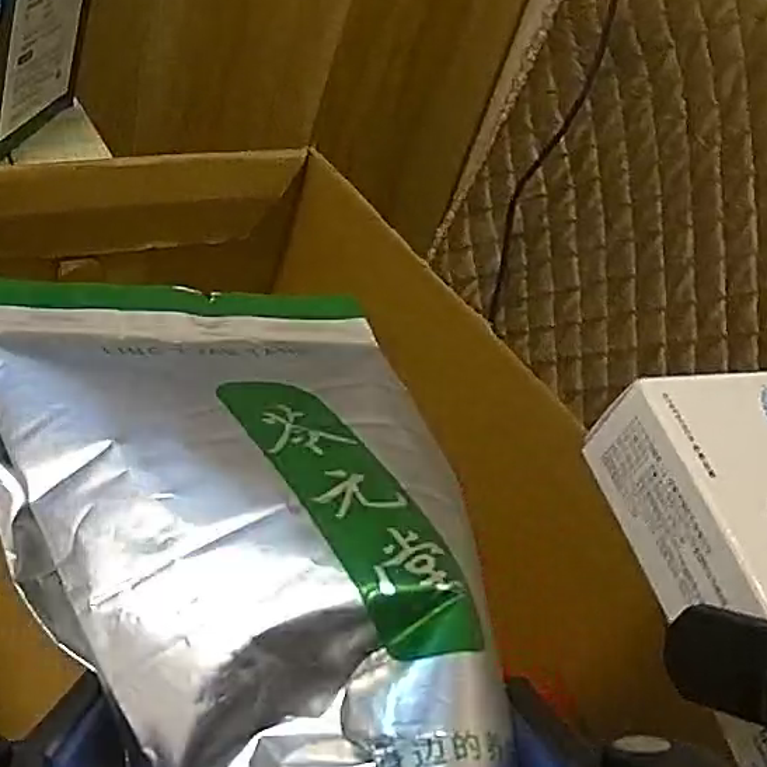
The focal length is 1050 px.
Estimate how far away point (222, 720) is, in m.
0.126
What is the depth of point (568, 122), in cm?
82.9
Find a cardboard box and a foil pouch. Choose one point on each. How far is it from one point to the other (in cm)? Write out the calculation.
Cardboard box: pixel (755, 490), depth ≈ 20.1 cm
Foil pouch: pixel (226, 502), depth ≈ 13.9 cm
Difference in the image plane ≈ 10.2 cm
Depth difference = 20.1 − 13.9 = 6.2 cm
Straight-line distance = √(difference in the image plane² + depth difference²) = √(10.2² + 6.2²) = 11.9 cm
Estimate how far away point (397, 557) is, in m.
0.135
